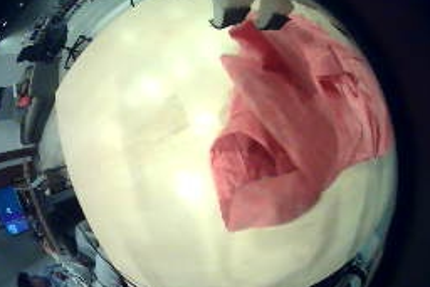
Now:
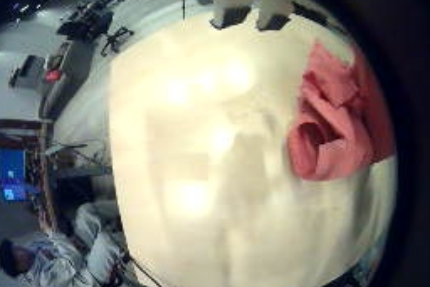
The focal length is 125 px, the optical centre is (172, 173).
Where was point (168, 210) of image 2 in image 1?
[125, 235]
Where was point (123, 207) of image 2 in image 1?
[96, 232]
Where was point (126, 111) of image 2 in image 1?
[72, 149]
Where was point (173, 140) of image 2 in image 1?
[108, 175]
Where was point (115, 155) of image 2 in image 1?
[76, 189]
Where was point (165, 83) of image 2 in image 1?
[90, 116]
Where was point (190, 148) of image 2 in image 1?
[122, 182]
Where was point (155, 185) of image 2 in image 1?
[109, 215]
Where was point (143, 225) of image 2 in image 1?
[114, 246]
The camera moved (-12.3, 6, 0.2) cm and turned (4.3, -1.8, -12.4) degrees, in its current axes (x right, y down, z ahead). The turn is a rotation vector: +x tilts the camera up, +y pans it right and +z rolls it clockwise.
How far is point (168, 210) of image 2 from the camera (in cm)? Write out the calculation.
Match in image 1: (125, 235)
Lens distortion: too large to triangulate
Depth by eye ≈ 25.1 cm
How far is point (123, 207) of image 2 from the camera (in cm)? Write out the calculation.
Match in image 1: (96, 232)
Lens distortion: too large to triangulate
Depth by eye ≈ 31.1 cm
